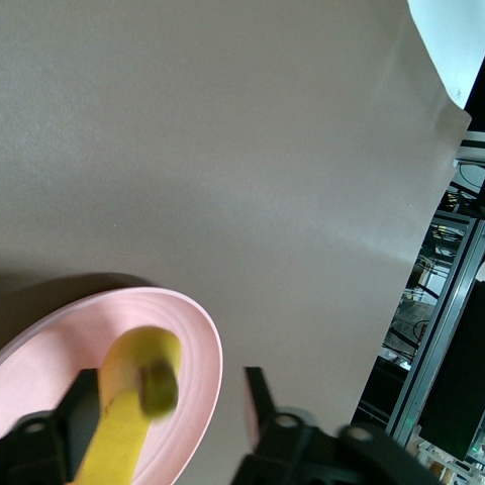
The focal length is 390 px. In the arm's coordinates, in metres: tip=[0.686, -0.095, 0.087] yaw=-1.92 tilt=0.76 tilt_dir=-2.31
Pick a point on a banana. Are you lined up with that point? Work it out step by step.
Banana: pixel (124, 404)
Going straight down, the gripper lands at: (141, 360)
Offset right in the image: about -0.012 m
Offset up in the image: about -0.017 m
Image right, in the arm's axes = (cos(yaw), sin(yaw)) = (cos(-1.92), sin(-1.92)) = (-0.342, -0.940)
Image up, in the arm's axes = (-sin(yaw), cos(yaw)) = (0.940, -0.342)
Move = offset right * image right + offset up * image up = -0.012 * (-0.342, -0.940) + (-0.017) * (0.940, -0.342) = (-0.012, 0.017) m
Target = tip + move = (0.686, -0.095) + (-0.012, 0.017) = (0.674, -0.078) m
Length of the move = sqrt((-0.012)^2 + 0.017^2) = 0.021 m
Lined up (within 0.02 m)? 0.021 >= 0.02, so no
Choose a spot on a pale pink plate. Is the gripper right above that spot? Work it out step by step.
Pale pink plate: pixel (32, 353)
Going straight down, the gripper lands at: (141, 360)
Offset right in the image: about -0.031 m
Offset up in the image: about -0.010 m
Image right, in the arm's axes = (cos(yaw), sin(yaw)) = (cos(-1.92), sin(-1.92)) = (-0.342, -0.940)
Image up, in the arm's axes = (-sin(yaw), cos(yaw)) = (0.940, -0.342)
Move = offset right * image right + offset up * image up = -0.031 * (-0.342, -0.940) + (-0.010) * (0.940, -0.342) = (0.001, 0.033) m
Target = tip + move = (0.686, -0.095) + (0.001, 0.033) = (0.687, -0.062) m
Length of the move = sqrt(0.001^2 + 0.033^2) = 0.033 m
Lined up (within 0.02 m)? 0.033 >= 0.02, so no
